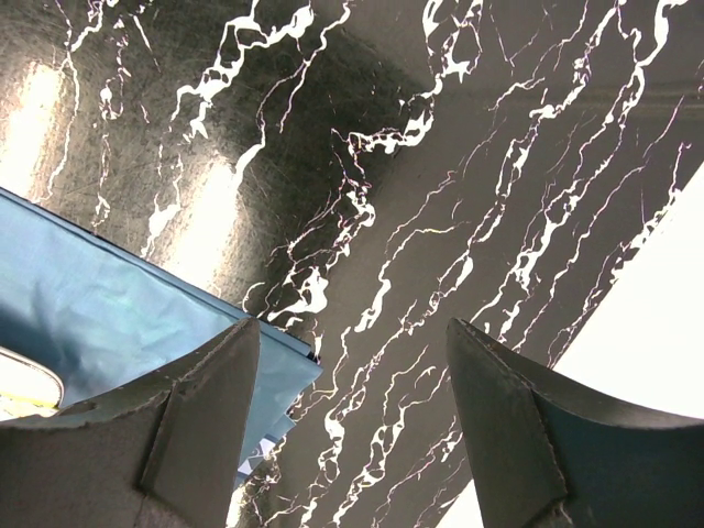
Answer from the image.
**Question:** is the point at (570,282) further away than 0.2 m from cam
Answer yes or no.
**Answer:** Yes.

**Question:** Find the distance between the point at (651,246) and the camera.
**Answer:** About 0.401 m.

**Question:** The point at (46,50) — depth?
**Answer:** About 0.255 m.

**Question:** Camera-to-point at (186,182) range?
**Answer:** About 0.298 m.

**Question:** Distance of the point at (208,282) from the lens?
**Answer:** About 0.327 m.

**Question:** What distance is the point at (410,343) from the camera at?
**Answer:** About 0.386 m.

